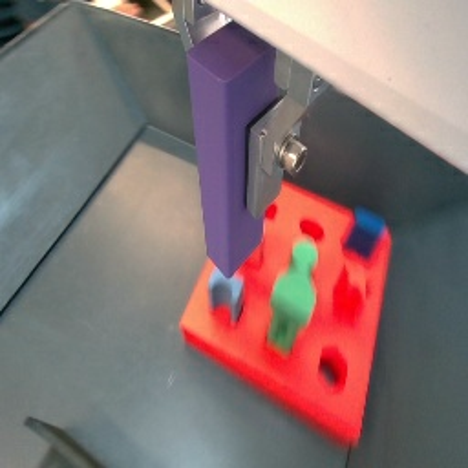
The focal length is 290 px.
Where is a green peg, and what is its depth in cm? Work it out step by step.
Position in the image: (293, 300)
Endpoints: (273, 294), (315, 297)
Size in the image = √((315 − 273)² + (297 − 294)²) = 42 px
Actual size ≈ 4.0 cm
Depth = focal length × actual size / size in the image = 290 × 4.0 / 42 = 27.6 cm
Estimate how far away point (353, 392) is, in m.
0.33
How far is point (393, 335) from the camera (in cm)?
38.1
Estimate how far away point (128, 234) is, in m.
0.48
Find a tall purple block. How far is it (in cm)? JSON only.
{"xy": [231, 70], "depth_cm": 10.1}
